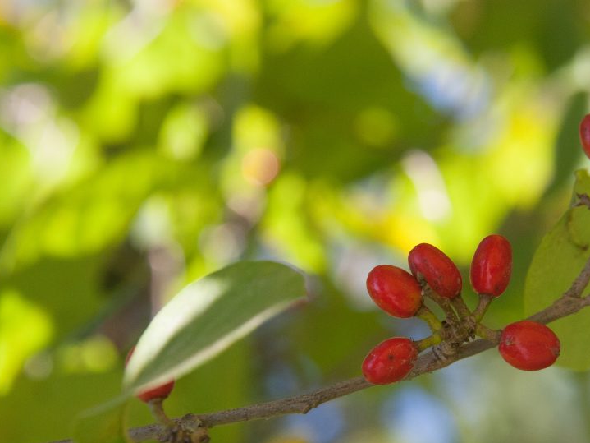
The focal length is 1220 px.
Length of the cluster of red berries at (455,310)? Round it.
3 centimeters
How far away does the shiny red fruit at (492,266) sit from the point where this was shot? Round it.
19 centimeters
